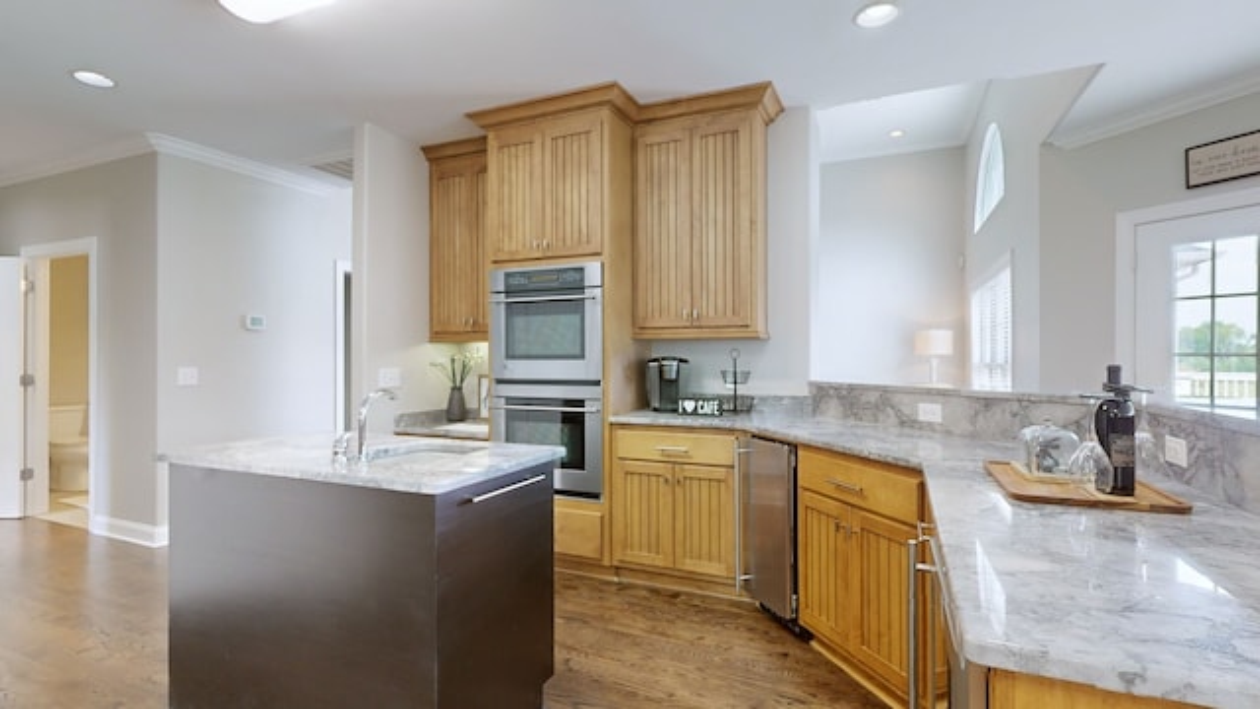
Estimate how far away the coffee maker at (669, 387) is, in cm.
342.4
